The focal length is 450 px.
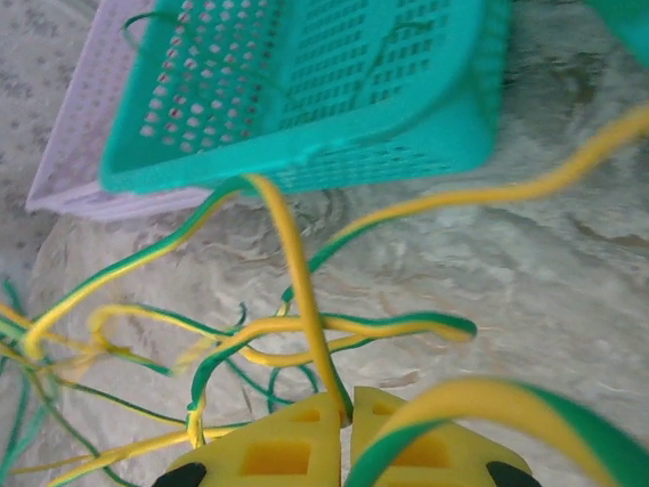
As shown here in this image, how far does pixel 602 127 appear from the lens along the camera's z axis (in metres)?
0.198

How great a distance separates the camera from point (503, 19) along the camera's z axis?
0.224 m

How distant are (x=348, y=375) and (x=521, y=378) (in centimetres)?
9.4

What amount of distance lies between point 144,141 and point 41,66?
1.889 feet

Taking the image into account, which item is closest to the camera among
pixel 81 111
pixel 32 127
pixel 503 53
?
pixel 503 53

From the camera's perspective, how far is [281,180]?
0.268 meters

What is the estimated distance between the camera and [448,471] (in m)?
0.060

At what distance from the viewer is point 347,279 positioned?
26.9cm

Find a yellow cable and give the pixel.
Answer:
(299, 269)

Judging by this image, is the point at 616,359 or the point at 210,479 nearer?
the point at 210,479

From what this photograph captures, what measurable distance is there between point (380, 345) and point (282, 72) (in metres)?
0.250

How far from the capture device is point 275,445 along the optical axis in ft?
0.235

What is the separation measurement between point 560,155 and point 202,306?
27.3 centimetres

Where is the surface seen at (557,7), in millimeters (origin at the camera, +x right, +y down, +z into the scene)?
(125, -127, 233)

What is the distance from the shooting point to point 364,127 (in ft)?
0.479

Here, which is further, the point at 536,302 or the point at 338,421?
the point at 536,302

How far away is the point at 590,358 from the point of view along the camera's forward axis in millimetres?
174

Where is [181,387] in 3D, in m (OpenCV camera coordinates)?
(-0.108, 0.110, 0.341)
